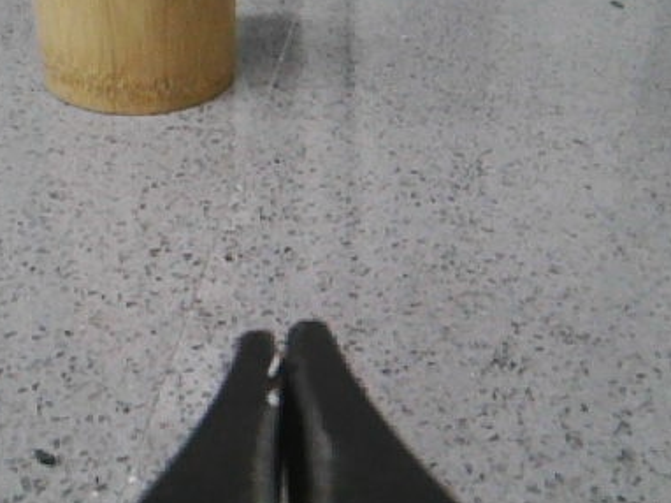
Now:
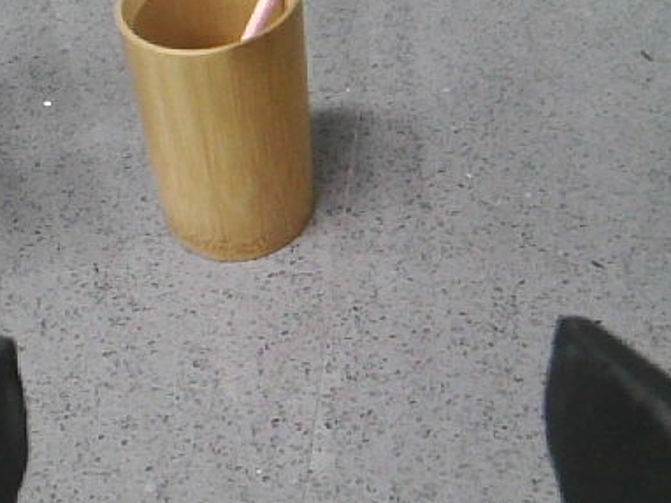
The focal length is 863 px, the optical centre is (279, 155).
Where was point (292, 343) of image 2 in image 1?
[189, 184]
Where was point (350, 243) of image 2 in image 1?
[275, 110]
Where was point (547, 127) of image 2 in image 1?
[511, 43]
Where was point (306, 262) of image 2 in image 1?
[218, 121]
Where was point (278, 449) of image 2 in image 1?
[154, 276]
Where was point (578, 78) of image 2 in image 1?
[544, 14]
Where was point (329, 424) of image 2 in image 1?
[230, 257]
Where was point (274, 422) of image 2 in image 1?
[154, 252]
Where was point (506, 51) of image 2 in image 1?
out of view
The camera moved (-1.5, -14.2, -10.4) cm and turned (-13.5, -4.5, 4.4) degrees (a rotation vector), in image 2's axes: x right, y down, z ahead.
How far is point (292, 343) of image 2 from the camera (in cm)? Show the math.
Match in image 1: (189, 184)
Lens distortion: small
Without the rotation = (189, 184) rotated by (13.5, 4.5, -4.4) degrees = (251, -17)
Disparity in y = -17 - 343 = -360 px
Pixels from centre = -17 - 155 = -172 px
Depth = (focal length × move down - pixels from centre × move ahead) / disparity = (863 × (-14.2) - (-172) × (-10.4)) / (-360) = (-12254.6 - 1788.8) / (-360) = -14043.4 / (-360) = 39.0 cm
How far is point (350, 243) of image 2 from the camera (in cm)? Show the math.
Match in image 1: (275, 110)
Lens distortion: small
Without the rotation = (275, 110) rotated by (13.5, 4.5, -4.4) degrees = (333, -103)
Disparity in y = -103 - 243 = -346 px
Pixels from centre = -103 - 155 = -258 px
Depth = (focal length × move down - pixels from centre × move ahead) / disparity = (863 × (-14.2) - (-258) × (-10.4)) / (-346) = (-12254.6 - 2683.2) / (-346) = -14937.8 / (-346) = 43.2 cm
